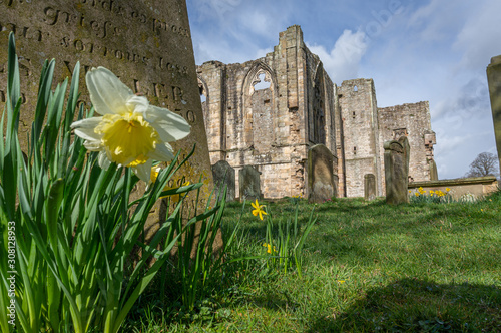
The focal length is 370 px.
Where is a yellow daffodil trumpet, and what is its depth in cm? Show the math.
Position in the image: (127, 125)
Opposite edges: (85, 79), (171, 159)
Size in pixels = sqrt((171 - 85)^2 + (159 - 79)^2) = 117 px
Real size: about 9.0 cm
Depth = focal length * real size / size in pixels = 370 * 9.0 / 117 = 28.5 cm
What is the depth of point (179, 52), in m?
0.409
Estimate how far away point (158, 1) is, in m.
0.404
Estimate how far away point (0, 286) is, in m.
0.307
